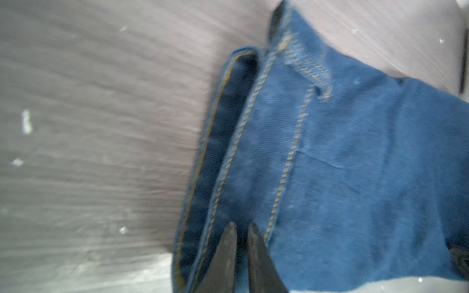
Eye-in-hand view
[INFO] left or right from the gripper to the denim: right
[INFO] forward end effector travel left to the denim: 51 mm
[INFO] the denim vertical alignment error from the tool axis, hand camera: up: 18 mm
